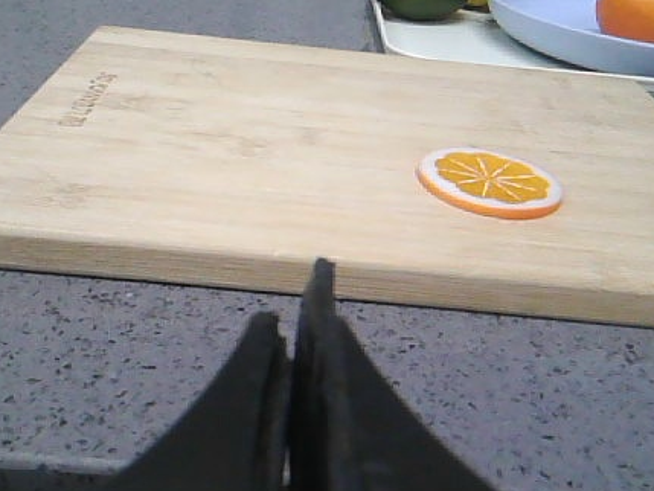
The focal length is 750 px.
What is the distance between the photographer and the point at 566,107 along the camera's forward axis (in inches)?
16.04

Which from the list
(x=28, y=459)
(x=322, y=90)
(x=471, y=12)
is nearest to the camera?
(x=28, y=459)

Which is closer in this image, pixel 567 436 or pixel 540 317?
pixel 567 436

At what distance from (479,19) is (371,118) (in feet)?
1.021

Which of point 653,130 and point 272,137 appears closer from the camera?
point 272,137

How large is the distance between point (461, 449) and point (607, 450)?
40 millimetres

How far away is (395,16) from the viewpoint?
600 mm

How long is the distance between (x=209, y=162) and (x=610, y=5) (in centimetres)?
36.6

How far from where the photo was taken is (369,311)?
0.255 metres

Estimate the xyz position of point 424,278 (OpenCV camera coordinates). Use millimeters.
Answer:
(33, 11, 254)

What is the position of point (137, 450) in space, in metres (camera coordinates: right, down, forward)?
(-0.050, 0.054, 0.200)

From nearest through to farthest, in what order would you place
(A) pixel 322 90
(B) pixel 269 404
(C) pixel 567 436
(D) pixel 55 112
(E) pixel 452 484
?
1. (E) pixel 452 484
2. (B) pixel 269 404
3. (C) pixel 567 436
4. (D) pixel 55 112
5. (A) pixel 322 90

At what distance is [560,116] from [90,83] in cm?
24.0

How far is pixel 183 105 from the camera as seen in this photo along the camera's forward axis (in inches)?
13.78

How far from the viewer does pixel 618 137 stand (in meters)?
0.375

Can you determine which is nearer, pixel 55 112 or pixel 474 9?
pixel 55 112

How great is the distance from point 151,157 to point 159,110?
0.050m

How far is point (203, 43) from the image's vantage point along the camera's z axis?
0.436m

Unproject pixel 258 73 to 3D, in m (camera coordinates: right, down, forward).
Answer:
(-0.037, -0.093, 0.399)

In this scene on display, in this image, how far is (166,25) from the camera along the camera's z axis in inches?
20.49

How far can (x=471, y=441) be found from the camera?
0.209m

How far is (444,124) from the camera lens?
0.365 metres

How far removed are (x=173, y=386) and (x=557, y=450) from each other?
0.351ft
